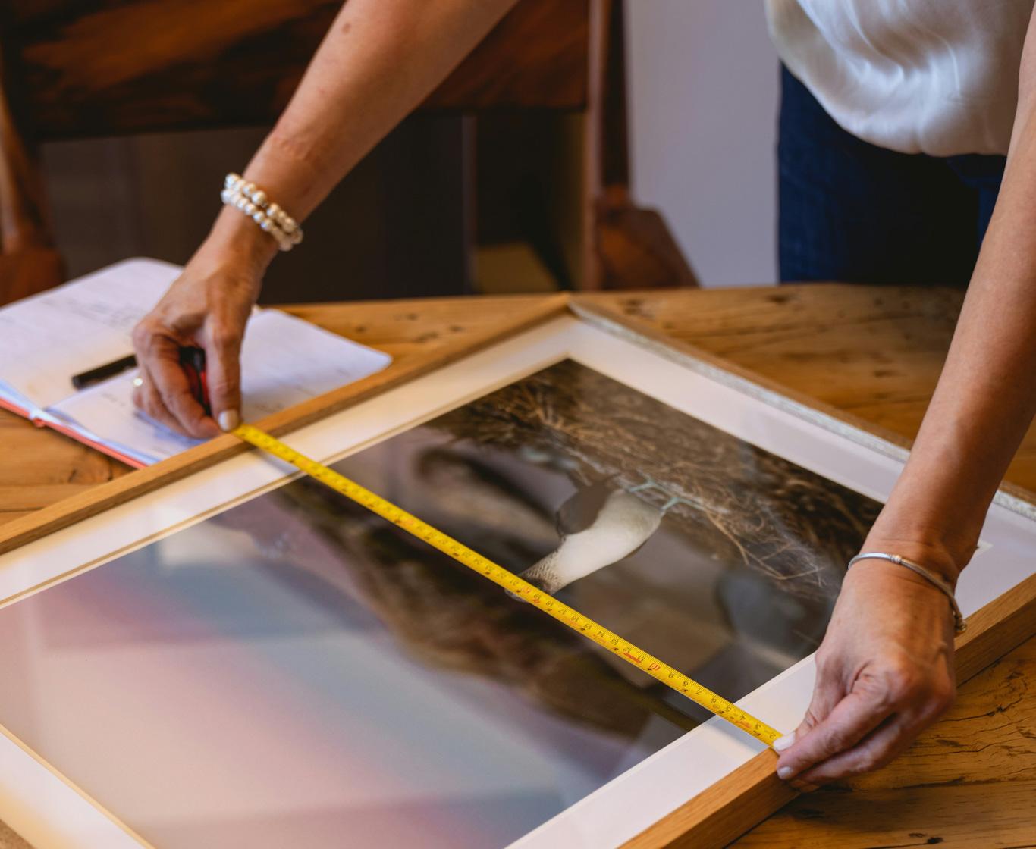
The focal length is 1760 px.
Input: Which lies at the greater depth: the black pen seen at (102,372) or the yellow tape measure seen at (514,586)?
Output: black pen
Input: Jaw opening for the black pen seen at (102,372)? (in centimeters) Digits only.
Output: 1.0
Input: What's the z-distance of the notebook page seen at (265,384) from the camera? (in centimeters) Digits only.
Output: 121.8
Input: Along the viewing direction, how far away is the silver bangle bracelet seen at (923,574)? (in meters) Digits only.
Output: 0.889
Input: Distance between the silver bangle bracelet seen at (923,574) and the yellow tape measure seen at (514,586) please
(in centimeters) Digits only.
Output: 23.2
